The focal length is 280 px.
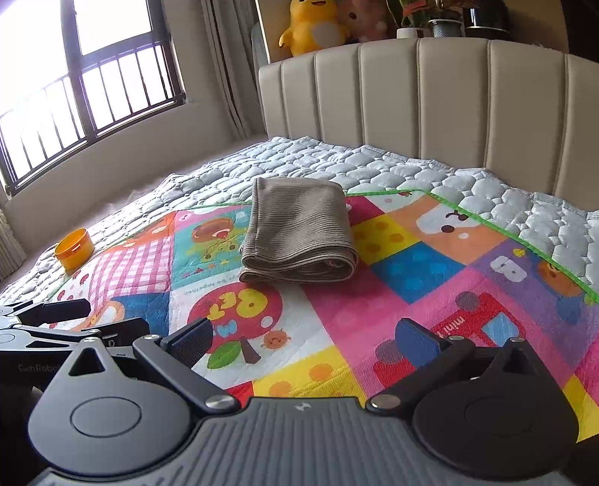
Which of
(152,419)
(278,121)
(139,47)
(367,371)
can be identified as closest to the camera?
(152,419)

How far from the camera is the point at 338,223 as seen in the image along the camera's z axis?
1.272 ft

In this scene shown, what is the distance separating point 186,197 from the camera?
2.541ft

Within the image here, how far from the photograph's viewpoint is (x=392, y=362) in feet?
0.77

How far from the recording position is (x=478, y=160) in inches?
21.61

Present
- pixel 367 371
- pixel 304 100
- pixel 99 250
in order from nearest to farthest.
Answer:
pixel 367 371 → pixel 99 250 → pixel 304 100

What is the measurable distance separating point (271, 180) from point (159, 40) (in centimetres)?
176.6

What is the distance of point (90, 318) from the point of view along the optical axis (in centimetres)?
37.5

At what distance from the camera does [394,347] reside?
249 millimetres

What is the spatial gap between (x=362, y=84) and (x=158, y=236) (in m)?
0.68

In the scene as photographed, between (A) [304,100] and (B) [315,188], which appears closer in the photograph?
(B) [315,188]

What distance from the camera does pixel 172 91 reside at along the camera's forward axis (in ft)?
5.15

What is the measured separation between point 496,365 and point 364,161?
717mm

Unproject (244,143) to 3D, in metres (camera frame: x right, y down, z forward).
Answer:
(-0.347, -0.632, 1.687)

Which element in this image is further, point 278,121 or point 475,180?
point 278,121

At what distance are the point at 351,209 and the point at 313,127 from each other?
0.56 meters

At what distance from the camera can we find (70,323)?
376 mm

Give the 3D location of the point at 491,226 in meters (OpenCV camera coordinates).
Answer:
(0.300, -0.028, 0.364)

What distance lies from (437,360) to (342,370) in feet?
0.65

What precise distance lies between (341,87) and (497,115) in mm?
475

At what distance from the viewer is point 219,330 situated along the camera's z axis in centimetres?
33.1

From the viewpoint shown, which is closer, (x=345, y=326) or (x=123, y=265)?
(x=345, y=326)

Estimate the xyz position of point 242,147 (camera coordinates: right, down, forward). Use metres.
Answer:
(-0.346, -0.584, 1.617)
